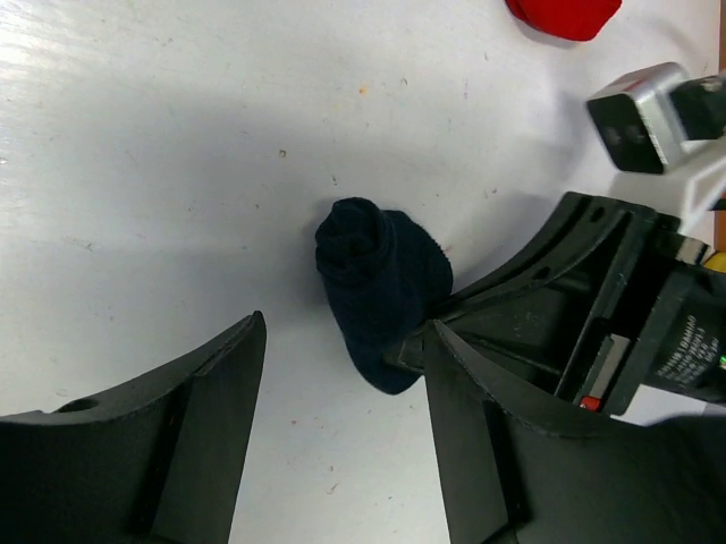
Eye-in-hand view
[INFO] the spot at pixel 683,44/the spot at pixel 673,197 closer to camera: spot at pixel 673,197
[INFO] the spot at pixel 577,287 distance from lens (cm): 18.5
[INFO] distance camera to the rolled navy fabric sock seen at 379,288 (cm): 17.6
[INFO] larger camera distance the spot at pixel 77,303 or the spot at pixel 675,340: spot at pixel 675,340
[INFO] depth reading for the spot at pixel 674,237 (cm): 16.5
[INFO] the spot at pixel 321,281 z-depth (cm): 20.1
